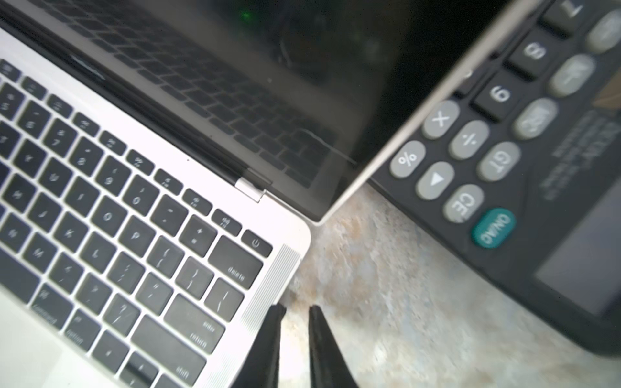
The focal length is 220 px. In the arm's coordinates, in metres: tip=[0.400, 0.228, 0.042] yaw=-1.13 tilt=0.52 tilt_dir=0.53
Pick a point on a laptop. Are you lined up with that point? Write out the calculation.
Laptop: pixel (278, 268)
Going straight down, the gripper lands at: (300, 293)
Error right in the image ≈ -0.012 m
Error up in the image ≈ 0.014 m
Image right, in the arm's axes = (cos(yaw), sin(yaw)) = (cos(-1.13), sin(-1.13)) = (0.427, -0.904)
Image up, in the arm's axes = (-sin(yaw), cos(yaw)) = (0.904, 0.427)
Move = error right × image right + error up × image up = -0.012 × (0.427, -0.904) + 0.014 × (0.904, 0.427) = (0.008, 0.017) m
Target = tip + move = (0.400, 0.228) + (0.008, 0.017) = (0.408, 0.245) m
Length of the move = √(0.008² + 0.017²) = 0.019 m
Lined up (within 0.02 m)? 0.019 < 0.02, so yes
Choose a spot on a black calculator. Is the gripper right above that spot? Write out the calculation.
Black calculator: pixel (538, 168)
Going straight down, the gripper lands at: (300, 293)
Error right in the image ≈ 0.098 m
Error up in the image ≈ 0.061 m
Image right, in the arm's axes = (cos(yaw), sin(yaw)) = (cos(-1.13), sin(-1.13)) = (0.427, -0.904)
Image up, in the arm's axes = (-sin(yaw), cos(yaw)) = (0.904, 0.427)
Move = error right × image right + error up × image up = 0.098 × (0.427, -0.904) + 0.061 × (0.904, 0.427) = (0.097, -0.063) m
Target = tip + move = (0.400, 0.228) + (0.097, -0.063) = (0.497, 0.165) m
Length of the move = √(0.097² + (-0.063)²) = 0.116 m
Lined up (within 0.02 m)? 0.116 ≥ 0.02, so no
